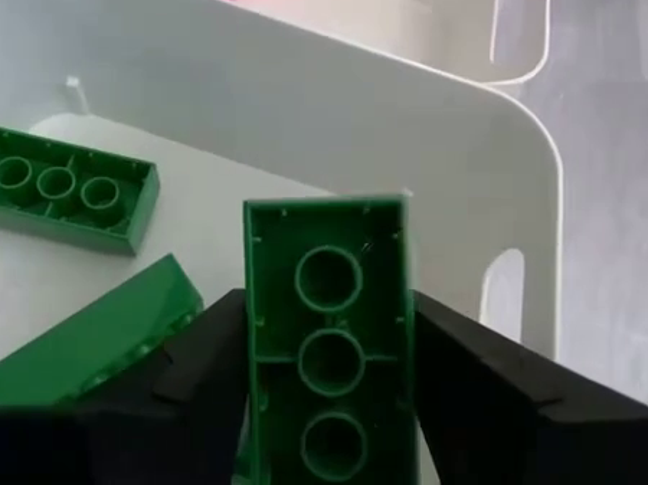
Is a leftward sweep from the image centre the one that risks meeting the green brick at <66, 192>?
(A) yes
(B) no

(A) yes

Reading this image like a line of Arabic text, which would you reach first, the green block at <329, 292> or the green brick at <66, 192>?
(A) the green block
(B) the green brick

(A) the green block

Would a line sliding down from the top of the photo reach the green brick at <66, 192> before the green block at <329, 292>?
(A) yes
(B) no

(A) yes

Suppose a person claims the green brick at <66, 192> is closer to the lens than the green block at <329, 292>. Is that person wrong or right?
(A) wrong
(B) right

(A) wrong

